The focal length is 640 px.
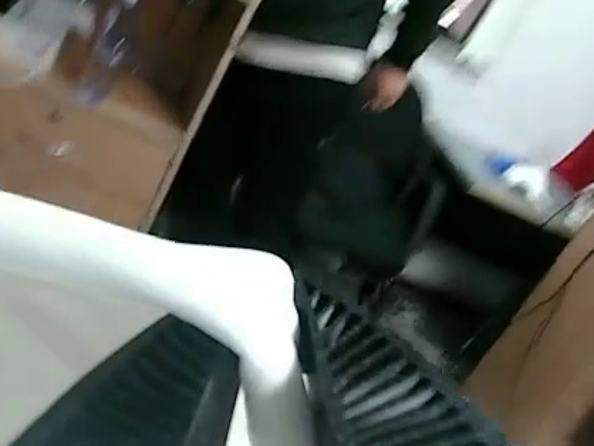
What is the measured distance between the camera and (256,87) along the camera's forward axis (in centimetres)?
148.4

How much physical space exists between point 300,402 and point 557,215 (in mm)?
2060

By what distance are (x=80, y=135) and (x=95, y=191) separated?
0.126 m

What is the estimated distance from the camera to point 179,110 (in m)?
1.490

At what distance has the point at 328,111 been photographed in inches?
58.48

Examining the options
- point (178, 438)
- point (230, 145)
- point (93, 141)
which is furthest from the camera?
point (230, 145)

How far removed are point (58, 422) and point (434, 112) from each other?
2512 millimetres

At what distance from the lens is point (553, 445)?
5.808 feet

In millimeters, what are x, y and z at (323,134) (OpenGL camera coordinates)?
(63, 211, -1523)

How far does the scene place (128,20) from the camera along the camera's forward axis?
4.777 ft

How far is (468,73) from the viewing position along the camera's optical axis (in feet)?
7.994

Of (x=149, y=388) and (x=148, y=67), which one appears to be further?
(x=148, y=67)

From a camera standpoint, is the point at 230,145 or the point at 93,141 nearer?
the point at 93,141

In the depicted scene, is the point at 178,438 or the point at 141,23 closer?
the point at 178,438

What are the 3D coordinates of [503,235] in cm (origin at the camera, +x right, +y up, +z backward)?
(74.7, -4.3, -235.0)

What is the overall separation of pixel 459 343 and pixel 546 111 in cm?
96.4

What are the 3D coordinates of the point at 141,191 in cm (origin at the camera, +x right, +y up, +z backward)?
(-34.1, 7.0, -140.9)

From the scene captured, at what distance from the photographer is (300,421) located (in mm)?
118

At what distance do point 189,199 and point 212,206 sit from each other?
0.206 ft

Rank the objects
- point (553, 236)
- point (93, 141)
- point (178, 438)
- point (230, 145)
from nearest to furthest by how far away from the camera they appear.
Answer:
point (178, 438), point (93, 141), point (230, 145), point (553, 236)

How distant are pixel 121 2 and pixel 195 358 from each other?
1.473m

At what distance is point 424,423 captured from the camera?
9.2 cm

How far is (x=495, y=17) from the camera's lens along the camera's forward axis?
7.680 ft
